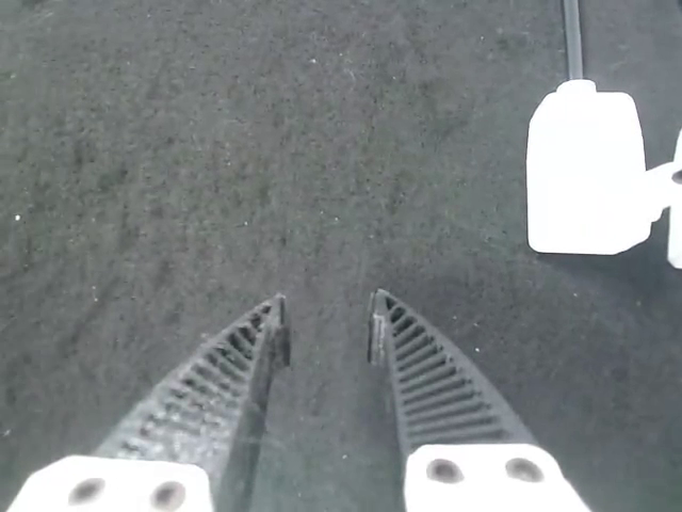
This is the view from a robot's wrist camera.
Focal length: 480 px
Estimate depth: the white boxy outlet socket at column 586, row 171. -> about 139 millimeters
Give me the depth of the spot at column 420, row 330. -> about 118 millimeters
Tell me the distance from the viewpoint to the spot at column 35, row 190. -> about 182 millimeters
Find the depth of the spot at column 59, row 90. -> about 191 millimeters
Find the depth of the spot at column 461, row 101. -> about 171 millimeters
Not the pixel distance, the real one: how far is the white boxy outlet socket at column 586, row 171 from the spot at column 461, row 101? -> about 51 millimeters
